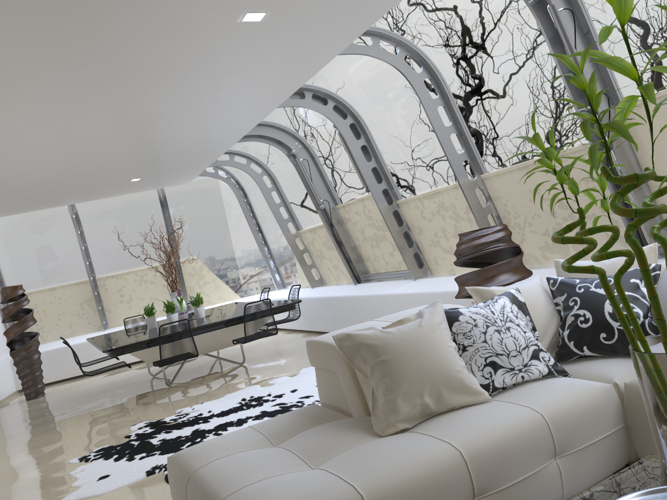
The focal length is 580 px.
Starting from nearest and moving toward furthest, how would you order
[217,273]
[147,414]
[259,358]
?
[147,414], [259,358], [217,273]

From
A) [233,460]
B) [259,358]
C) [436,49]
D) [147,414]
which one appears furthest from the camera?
[259,358]

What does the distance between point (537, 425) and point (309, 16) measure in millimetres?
2915

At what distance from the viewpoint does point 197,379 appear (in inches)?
305

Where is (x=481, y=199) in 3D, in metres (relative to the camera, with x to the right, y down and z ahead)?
(1.51, -0.52, 5.90)

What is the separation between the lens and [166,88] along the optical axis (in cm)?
472

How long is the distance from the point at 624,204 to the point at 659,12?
53.7 inches

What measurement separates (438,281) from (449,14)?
2.94 m

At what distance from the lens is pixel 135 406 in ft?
22.4

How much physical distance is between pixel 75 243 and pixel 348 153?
6096 millimetres

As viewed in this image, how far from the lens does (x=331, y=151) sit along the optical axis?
25.9ft

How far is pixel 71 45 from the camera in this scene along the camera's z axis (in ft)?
11.6

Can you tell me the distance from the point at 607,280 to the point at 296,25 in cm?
315

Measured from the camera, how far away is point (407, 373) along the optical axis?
8.74ft

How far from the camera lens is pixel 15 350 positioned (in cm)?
897

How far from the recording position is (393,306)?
7235 millimetres

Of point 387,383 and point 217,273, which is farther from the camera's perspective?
point 217,273

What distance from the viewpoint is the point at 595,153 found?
4.42 feet

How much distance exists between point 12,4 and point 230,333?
5173 mm

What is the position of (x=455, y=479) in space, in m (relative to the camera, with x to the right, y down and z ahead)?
(0.47, 0.88, 2.22)

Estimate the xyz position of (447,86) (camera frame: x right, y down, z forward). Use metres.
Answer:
(1.11, -1.59, 5.62)

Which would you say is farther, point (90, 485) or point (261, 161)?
point (261, 161)

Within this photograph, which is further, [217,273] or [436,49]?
[217,273]
